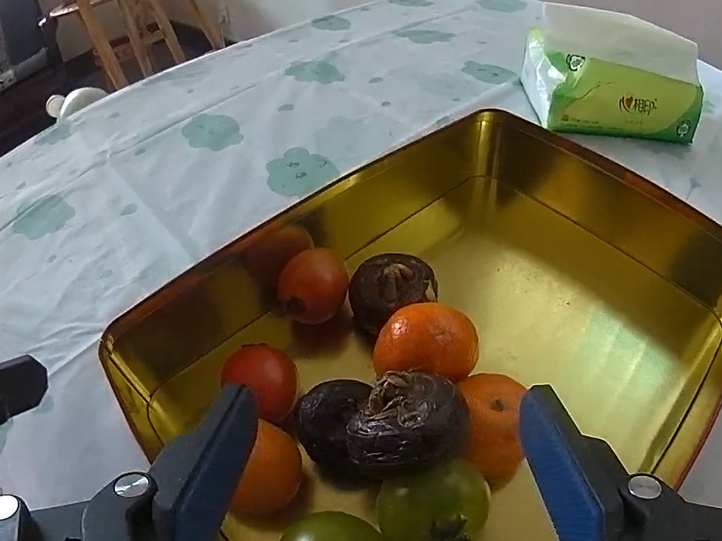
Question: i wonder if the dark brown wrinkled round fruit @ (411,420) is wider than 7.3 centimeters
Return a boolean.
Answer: false

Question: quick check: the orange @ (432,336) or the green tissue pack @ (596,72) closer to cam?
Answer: the orange

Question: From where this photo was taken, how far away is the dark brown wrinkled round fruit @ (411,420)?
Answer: 13.0 centimeters

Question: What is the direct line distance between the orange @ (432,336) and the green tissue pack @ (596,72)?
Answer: 25.0 centimeters

